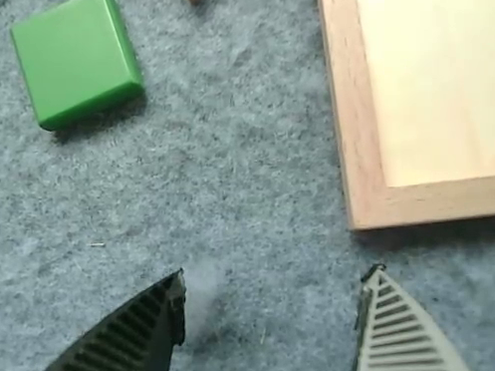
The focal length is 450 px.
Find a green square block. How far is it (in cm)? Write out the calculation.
Position in the image: (75, 51)
Opposite edges: (55, 8), (96, 110)
Size in the image = sqrt((96 - 55)^2 + (110 - 8)^2) = 110 px
True size ≈ 3.5 cm
Depth = focal length * true size / size in the image = 450 * 3.5 / 110 = 14.3 cm
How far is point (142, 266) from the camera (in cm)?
14.0
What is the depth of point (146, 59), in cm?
14.5
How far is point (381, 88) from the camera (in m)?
0.128
